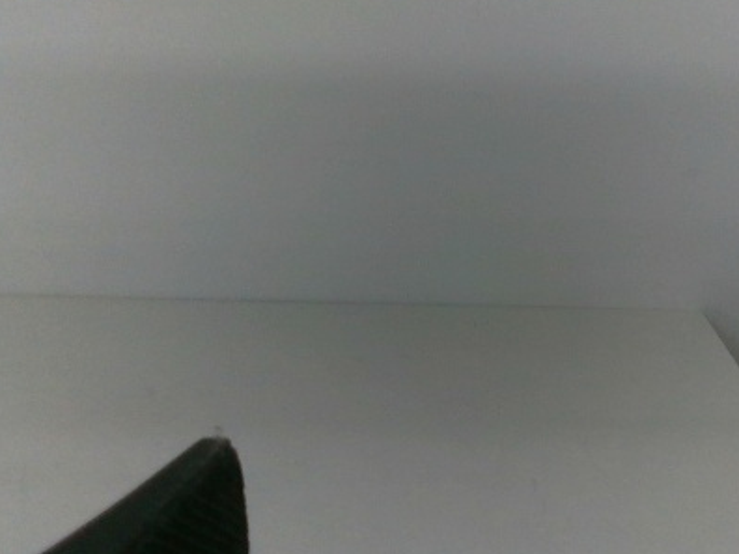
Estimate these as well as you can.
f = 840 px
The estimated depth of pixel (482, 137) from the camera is 61.7 centimeters.
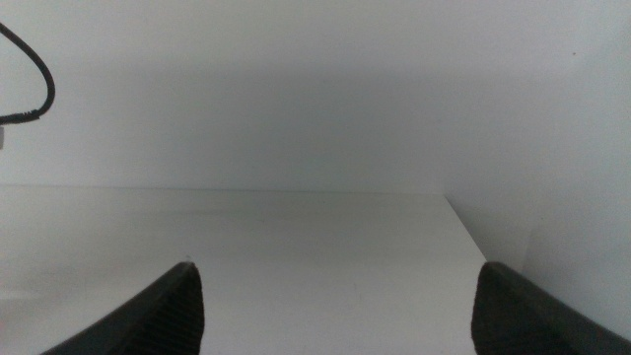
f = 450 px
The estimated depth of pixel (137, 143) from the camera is 64.3 centimeters.
